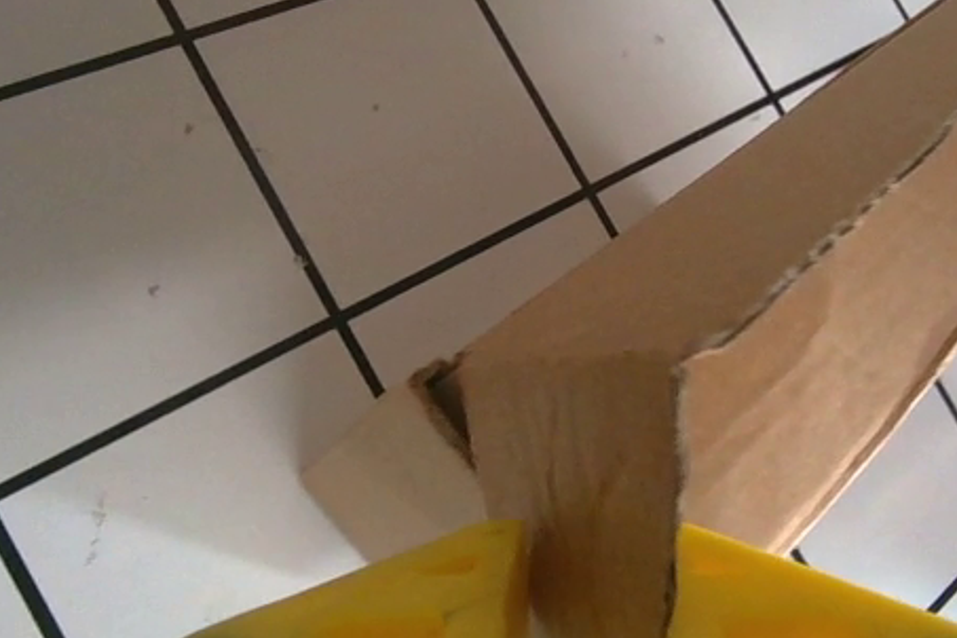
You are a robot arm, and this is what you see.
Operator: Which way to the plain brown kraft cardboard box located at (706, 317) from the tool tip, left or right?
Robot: right
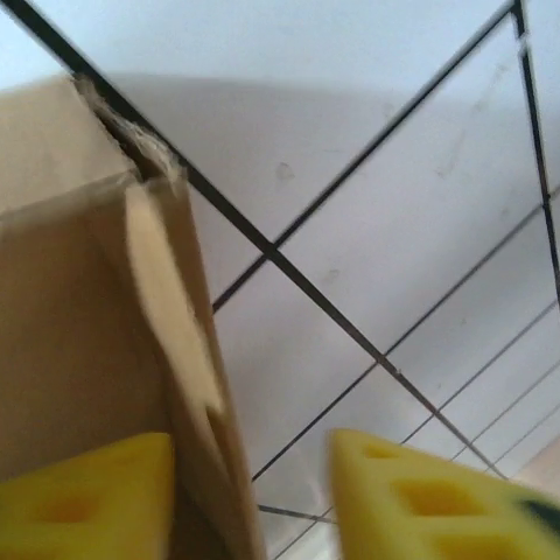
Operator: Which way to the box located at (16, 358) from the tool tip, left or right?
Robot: left
